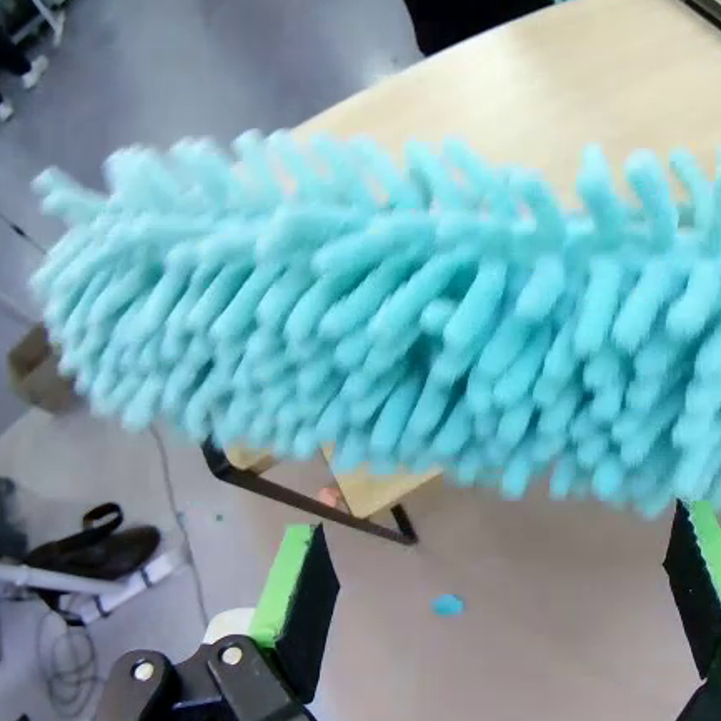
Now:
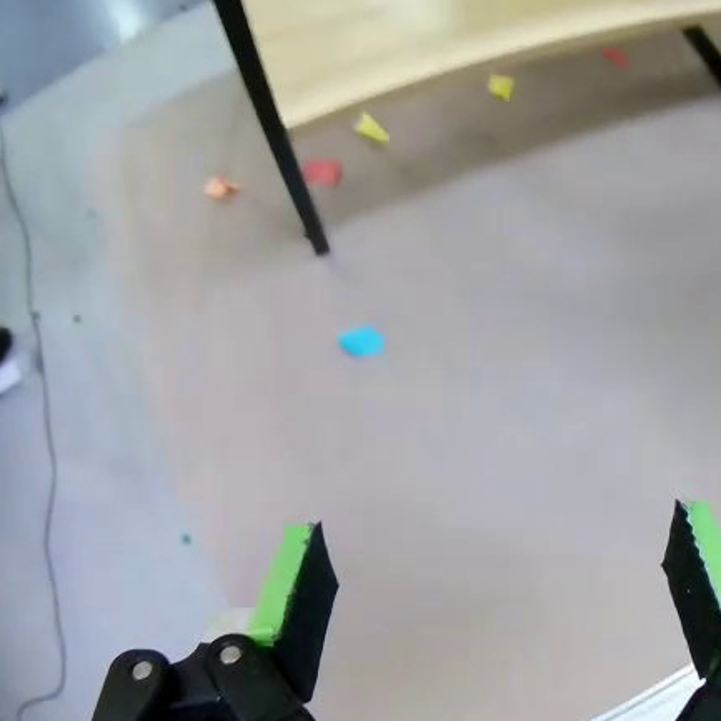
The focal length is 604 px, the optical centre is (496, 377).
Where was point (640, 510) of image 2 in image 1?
[662, 705]
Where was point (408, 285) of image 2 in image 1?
[476, 562]
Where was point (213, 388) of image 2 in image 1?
[347, 643]
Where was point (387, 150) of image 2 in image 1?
hidden
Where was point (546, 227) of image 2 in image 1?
[575, 502]
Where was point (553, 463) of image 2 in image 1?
[593, 679]
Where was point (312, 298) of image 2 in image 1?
[408, 577]
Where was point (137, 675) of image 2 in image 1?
on the gripper
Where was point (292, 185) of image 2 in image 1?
[377, 534]
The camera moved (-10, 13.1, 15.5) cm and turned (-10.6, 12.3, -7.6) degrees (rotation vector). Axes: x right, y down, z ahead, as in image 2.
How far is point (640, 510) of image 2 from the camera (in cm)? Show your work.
Same point in image 1: (662, 705)
Lens distortion: too large to triangulate
Depth ≈ 42.9 cm
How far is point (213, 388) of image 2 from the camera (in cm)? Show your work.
Same point in image 1: (347, 643)
Lens distortion: too large to triangulate
Depth ≈ 40.8 cm
